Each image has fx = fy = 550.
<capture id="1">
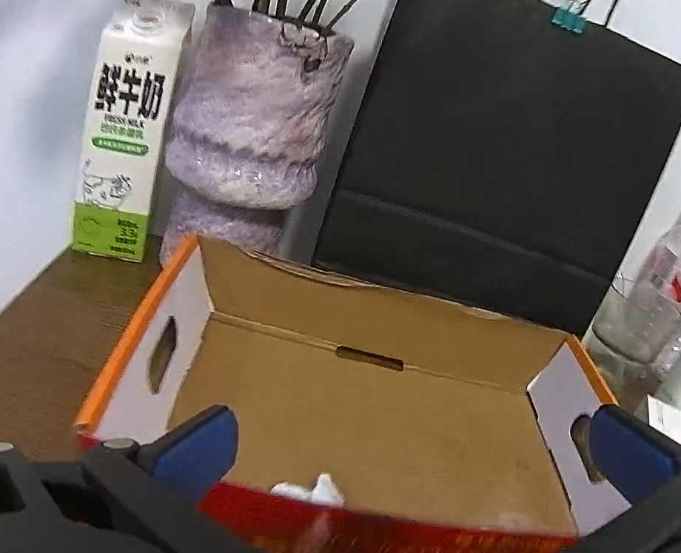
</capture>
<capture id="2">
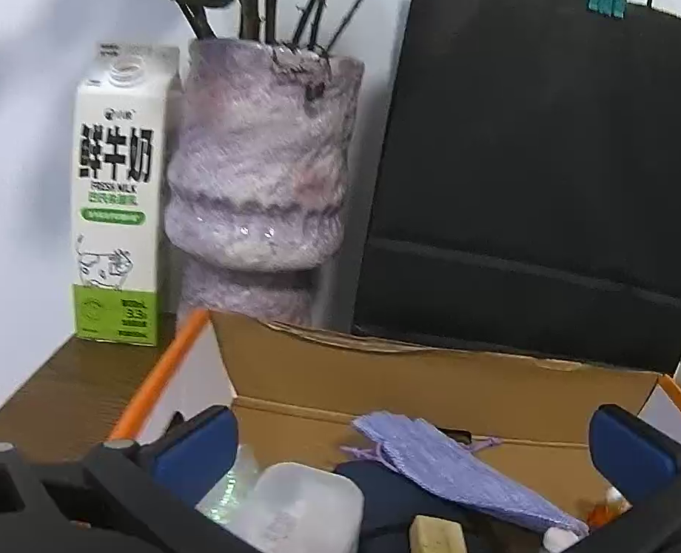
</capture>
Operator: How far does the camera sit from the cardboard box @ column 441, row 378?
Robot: 363 mm
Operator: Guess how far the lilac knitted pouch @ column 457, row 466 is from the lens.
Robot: 307 mm
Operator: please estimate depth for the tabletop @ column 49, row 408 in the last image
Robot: 341 mm
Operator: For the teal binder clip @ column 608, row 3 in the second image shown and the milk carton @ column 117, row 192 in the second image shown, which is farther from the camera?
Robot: the milk carton
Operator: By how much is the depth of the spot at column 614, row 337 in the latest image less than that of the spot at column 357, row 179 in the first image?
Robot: 62 mm
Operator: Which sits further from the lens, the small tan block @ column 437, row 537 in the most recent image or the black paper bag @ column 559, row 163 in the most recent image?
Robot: the black paper bag
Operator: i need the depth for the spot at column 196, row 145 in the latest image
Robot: 353 mm
